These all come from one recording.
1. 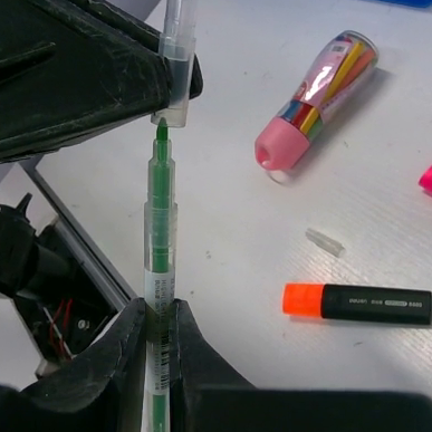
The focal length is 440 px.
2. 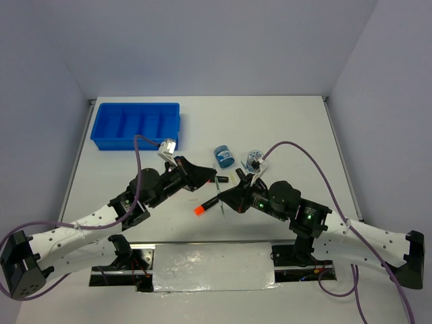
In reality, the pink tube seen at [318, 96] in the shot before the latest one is 4 centimetres wide.
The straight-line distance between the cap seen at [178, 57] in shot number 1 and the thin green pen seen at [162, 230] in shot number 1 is 5 centimetres.
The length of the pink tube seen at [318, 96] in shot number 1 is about 14 centimetres.
